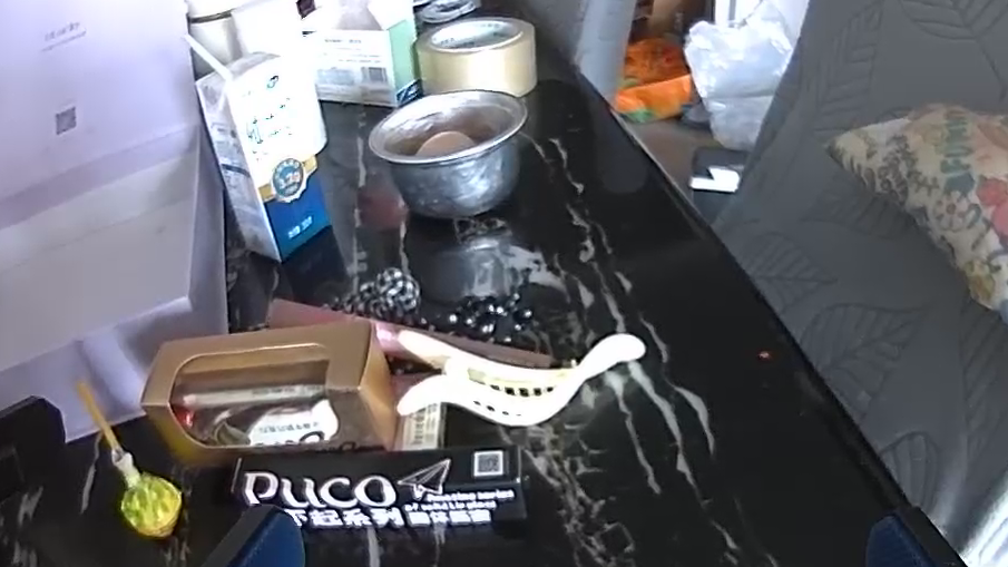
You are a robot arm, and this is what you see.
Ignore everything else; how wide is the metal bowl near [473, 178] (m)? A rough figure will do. 0.09 metres.
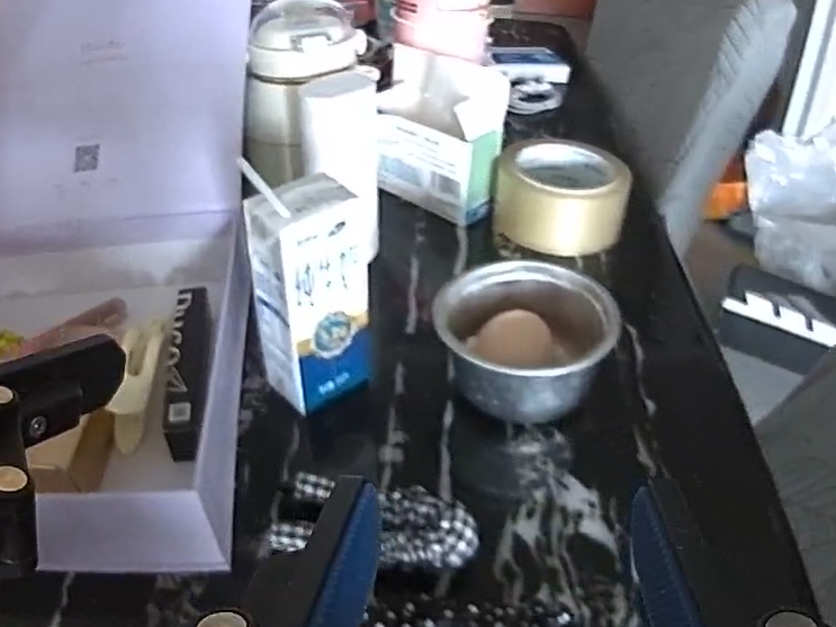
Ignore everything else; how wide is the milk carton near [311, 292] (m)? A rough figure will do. 0.06 metres.
